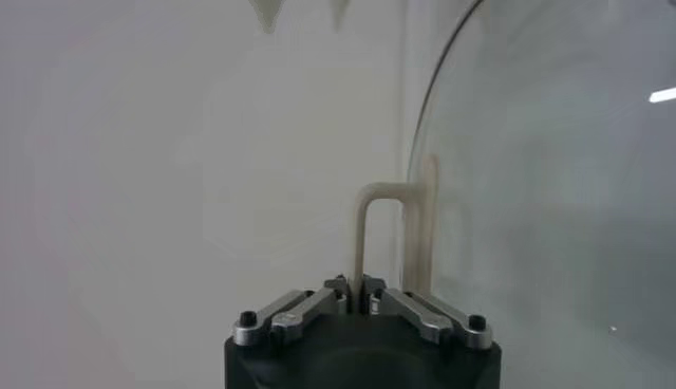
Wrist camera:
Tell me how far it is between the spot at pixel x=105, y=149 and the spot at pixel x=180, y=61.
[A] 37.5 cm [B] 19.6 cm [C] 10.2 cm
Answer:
[B]
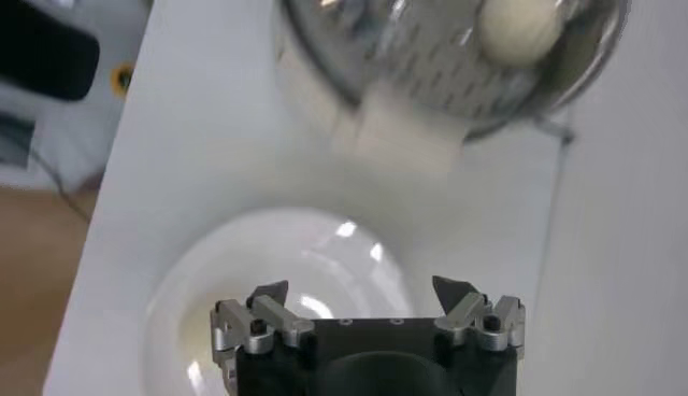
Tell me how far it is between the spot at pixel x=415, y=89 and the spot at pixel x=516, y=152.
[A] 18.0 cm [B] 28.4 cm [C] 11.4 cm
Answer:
[B]
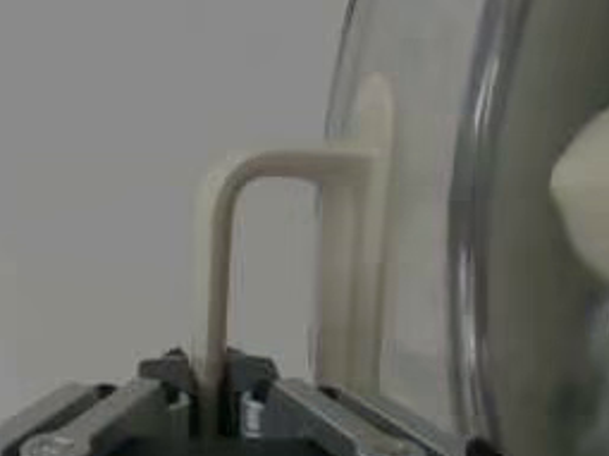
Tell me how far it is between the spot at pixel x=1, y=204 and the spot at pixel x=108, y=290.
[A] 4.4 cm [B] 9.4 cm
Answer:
[B]
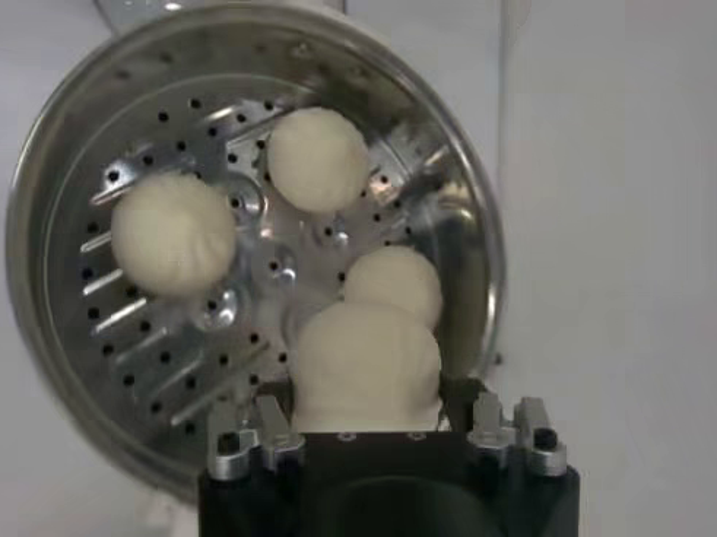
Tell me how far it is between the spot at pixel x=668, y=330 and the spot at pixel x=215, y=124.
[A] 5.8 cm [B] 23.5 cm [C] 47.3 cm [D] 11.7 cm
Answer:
[C]
